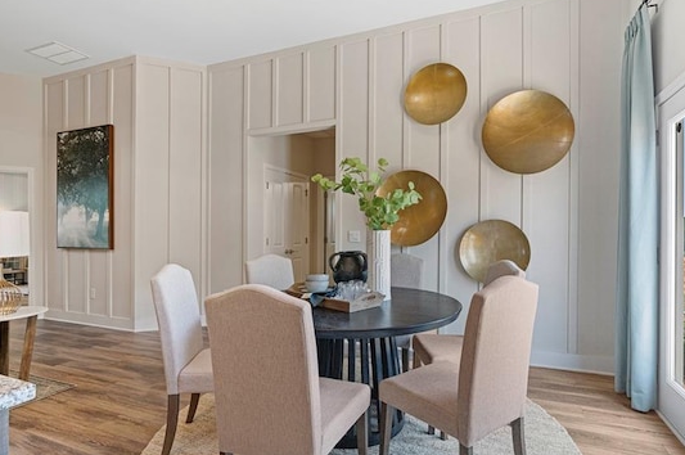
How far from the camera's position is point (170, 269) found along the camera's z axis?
223 cm

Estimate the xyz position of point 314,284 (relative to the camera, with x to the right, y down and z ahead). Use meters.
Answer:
(-0.15, 0.32, 2.34)

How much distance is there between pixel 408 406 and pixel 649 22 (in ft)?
9.26

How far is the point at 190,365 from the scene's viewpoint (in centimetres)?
213

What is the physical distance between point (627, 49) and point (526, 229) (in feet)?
4.79

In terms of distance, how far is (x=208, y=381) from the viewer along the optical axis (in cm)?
203

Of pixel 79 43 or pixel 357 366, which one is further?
pixel 79 43

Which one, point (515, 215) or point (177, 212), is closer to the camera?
point (515, 215)

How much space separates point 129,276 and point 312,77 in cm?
302

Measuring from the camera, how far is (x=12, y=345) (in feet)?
14.1

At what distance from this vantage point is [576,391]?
112 inches

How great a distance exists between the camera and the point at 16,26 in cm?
424

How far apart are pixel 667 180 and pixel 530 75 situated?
1.44 metres

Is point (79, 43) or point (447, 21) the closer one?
point (447, 21)

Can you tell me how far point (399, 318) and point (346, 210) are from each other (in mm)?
2411

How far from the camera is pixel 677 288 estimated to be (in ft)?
7.64

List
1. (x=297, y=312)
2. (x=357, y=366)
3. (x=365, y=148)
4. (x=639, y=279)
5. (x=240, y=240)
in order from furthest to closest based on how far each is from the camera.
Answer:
(x=240, y=240), (x=365, y=148), (x=357, y=366), (x=639, y=279), (x=297, y=312)

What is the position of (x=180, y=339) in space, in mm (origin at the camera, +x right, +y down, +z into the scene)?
(-802, 562, 2111)

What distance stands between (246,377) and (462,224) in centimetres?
263

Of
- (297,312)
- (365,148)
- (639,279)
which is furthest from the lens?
(365,148)

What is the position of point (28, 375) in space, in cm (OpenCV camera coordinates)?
(-235, 112, 325)

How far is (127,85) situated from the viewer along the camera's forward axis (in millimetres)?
4866

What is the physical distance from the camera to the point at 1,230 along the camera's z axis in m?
2.98
